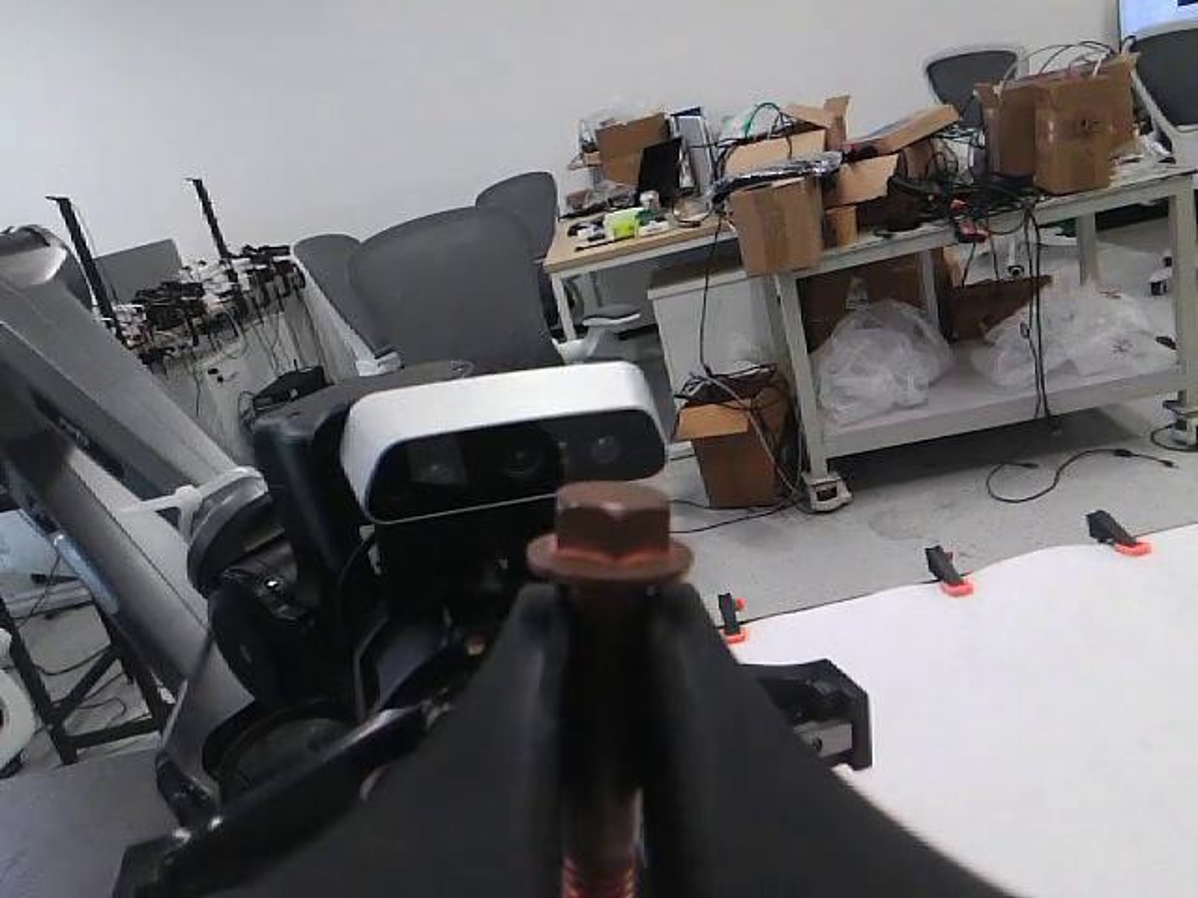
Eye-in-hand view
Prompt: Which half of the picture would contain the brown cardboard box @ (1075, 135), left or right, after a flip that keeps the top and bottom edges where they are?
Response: left

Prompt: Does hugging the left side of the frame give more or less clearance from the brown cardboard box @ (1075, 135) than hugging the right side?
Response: more

